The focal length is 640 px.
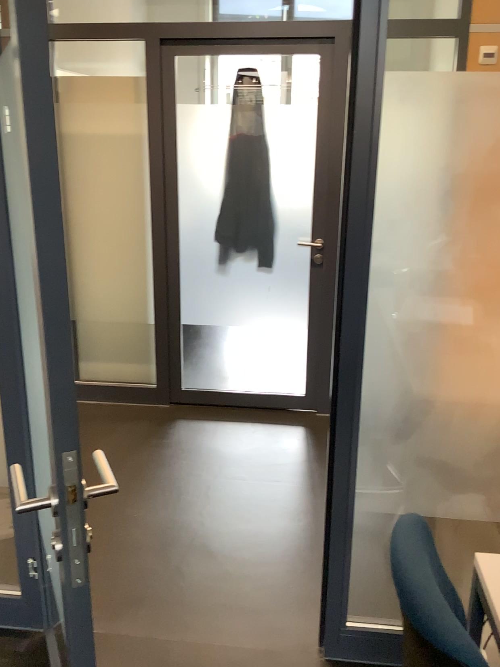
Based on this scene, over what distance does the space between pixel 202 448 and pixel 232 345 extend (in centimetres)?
68

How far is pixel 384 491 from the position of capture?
1.95m

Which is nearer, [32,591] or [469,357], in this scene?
[469,357]

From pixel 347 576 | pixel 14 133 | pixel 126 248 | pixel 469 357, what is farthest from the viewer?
pixel 126 248

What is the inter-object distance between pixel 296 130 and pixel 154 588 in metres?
2.36

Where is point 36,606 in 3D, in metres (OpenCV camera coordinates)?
(-0.71, 0.90, 2.14)

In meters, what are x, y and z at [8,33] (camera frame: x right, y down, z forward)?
(-0.58, -0.72, 1.52)

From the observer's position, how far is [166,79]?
340 cm

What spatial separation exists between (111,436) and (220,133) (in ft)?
5.82

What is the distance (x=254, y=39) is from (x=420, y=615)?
118 inches

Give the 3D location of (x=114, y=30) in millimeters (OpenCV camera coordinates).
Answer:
(-696, -1559, 3278)

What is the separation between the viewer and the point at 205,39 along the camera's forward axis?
329 cm

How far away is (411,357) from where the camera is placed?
1.81m

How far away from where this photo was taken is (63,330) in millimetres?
954

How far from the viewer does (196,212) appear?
3620 millimetres

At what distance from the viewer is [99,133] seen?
11.8ft

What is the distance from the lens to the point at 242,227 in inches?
143

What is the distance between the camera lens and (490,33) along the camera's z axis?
10.4 ft

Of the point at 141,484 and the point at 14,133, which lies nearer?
the point at 14,133

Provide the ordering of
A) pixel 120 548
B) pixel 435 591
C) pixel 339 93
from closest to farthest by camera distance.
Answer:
pixel 435 591 → pixel 120 548 → pixel 339 93

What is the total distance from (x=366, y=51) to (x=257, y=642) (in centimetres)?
180

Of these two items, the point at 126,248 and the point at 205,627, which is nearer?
the point at 205,627

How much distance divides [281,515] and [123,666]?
1009 millimetres
